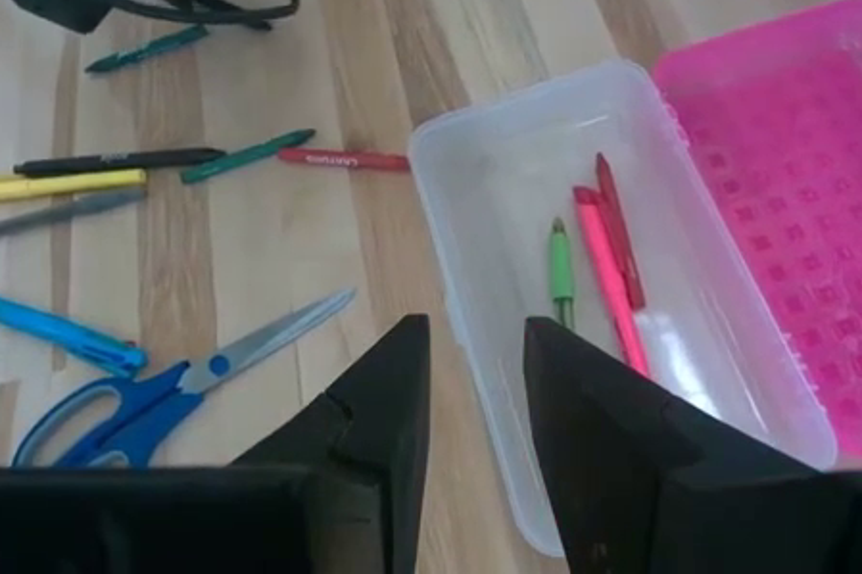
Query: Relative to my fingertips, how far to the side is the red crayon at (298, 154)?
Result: 8.4 centimetres left
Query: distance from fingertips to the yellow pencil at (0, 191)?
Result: 39.9 centimetres
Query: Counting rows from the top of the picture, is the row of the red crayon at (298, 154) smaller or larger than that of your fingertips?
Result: smaller
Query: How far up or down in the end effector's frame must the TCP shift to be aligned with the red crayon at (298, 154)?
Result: 3.1 centimetres down
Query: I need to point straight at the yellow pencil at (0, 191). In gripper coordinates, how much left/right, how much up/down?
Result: 27.7 centimetres left, then 5.6 centimetres down
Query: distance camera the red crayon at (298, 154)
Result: 37.6 centimetres
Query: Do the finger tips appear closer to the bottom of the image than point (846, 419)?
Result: no
